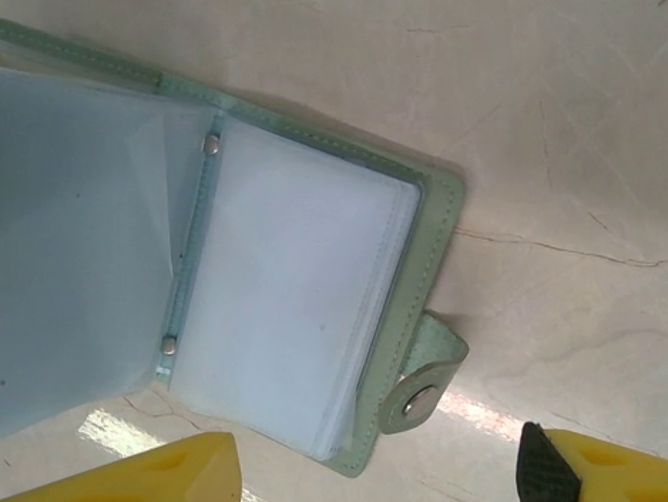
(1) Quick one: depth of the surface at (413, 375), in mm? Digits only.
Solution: 150
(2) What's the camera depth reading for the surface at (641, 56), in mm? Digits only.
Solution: 132
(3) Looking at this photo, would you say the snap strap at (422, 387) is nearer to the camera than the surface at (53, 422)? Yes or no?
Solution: yes
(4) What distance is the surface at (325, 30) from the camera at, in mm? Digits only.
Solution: 159
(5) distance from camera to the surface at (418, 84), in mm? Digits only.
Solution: 153
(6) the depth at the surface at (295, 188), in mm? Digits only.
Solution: 162
